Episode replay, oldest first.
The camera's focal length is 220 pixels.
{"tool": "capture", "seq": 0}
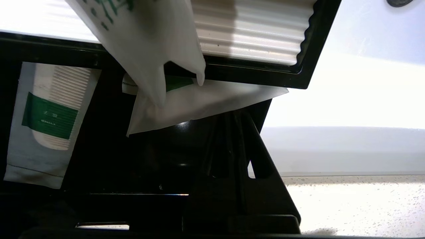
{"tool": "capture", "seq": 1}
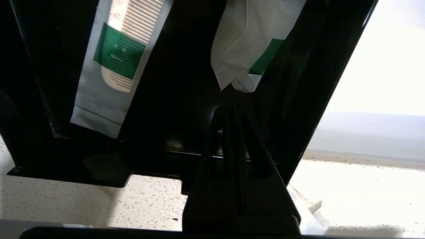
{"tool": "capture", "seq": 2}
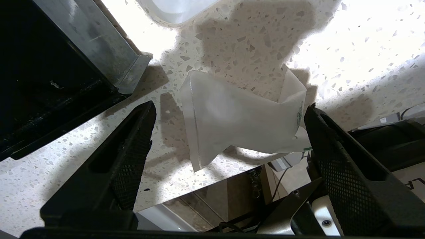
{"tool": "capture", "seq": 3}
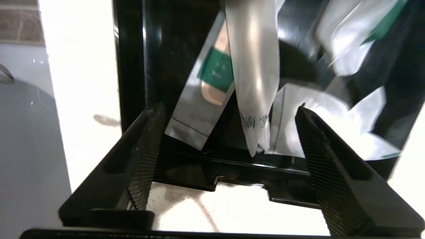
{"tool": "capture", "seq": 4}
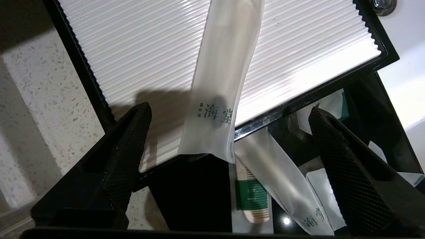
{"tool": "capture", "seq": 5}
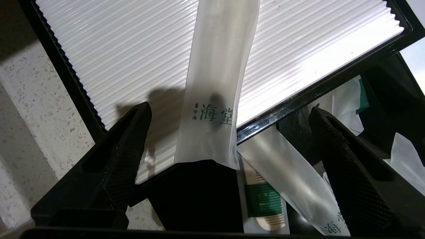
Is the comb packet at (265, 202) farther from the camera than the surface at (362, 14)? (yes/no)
yes
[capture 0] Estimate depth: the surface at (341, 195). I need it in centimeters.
28.0
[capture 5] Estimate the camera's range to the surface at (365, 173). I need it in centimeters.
7.8
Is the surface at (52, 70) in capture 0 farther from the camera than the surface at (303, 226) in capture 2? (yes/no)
no
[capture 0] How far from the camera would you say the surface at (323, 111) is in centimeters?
33.8
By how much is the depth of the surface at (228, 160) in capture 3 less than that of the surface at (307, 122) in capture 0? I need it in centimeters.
13.1
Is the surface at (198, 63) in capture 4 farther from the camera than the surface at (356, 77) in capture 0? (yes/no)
no
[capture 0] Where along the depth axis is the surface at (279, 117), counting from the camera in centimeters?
32.8
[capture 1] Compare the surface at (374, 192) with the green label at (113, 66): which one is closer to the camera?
green label at (113, 66)
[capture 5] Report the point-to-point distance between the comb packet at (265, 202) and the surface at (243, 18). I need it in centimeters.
14.3
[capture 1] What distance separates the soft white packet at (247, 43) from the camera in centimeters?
13.6
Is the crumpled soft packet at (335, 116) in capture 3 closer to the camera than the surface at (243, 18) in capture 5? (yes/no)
no
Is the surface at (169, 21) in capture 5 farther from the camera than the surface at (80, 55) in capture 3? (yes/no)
no
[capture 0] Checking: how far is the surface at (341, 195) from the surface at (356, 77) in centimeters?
17.6
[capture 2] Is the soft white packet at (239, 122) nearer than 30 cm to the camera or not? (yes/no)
yes
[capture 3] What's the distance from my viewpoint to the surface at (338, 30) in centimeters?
13.0
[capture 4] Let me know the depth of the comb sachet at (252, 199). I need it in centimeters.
19.9
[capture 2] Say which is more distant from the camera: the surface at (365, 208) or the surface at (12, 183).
surface at (12, 183)
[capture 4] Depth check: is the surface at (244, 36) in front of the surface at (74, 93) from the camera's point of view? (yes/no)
yes
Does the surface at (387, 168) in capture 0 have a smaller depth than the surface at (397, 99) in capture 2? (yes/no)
no
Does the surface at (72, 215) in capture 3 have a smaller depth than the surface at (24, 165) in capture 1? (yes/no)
yes
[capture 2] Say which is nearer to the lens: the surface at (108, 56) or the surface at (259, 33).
surface at (108, 56)
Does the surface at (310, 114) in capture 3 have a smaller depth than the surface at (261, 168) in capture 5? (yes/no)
yes
